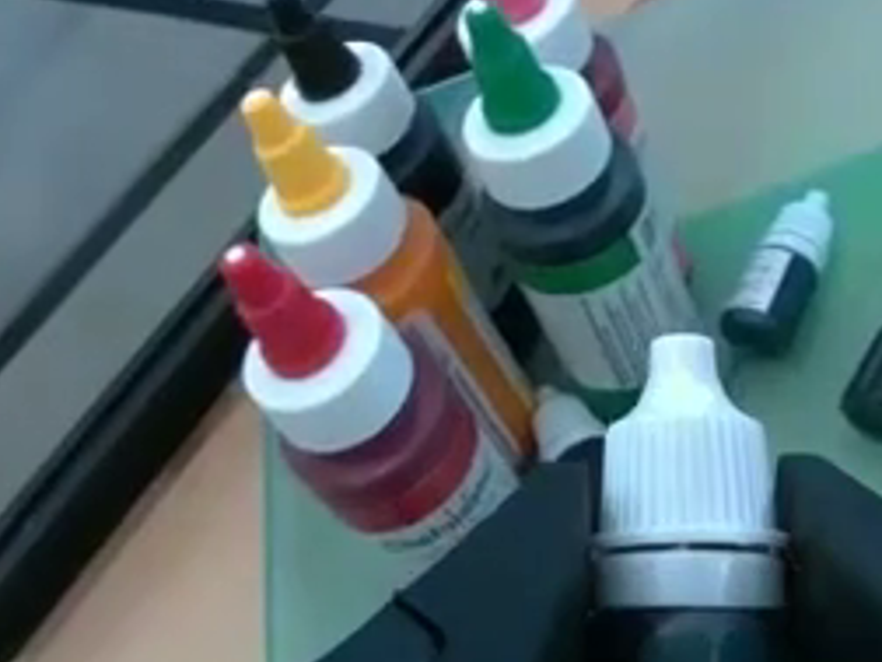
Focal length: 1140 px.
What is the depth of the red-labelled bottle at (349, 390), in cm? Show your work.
Physical size ≈ 2.9 cm
Edge pixels: (285, 454), (402, 338)
Size in the image = sqrt((402 - 285)^2 + (454 - 338)^2) = 165 px
Distance from the camera = focal length * physical size / size in the image = 1140 * 2.9 / 165 = 20.0 cm
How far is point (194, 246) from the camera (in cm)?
172.0
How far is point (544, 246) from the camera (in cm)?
23.0
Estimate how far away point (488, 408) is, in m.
0.27
